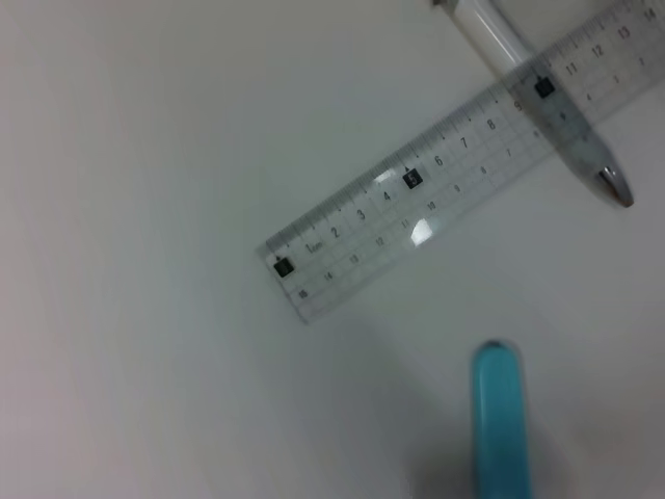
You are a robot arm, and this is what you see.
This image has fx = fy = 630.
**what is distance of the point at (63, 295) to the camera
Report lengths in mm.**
191 mm

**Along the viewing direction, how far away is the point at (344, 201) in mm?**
199 mm

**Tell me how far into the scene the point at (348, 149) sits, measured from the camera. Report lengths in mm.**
201 mm

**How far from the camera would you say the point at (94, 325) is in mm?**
192 mm

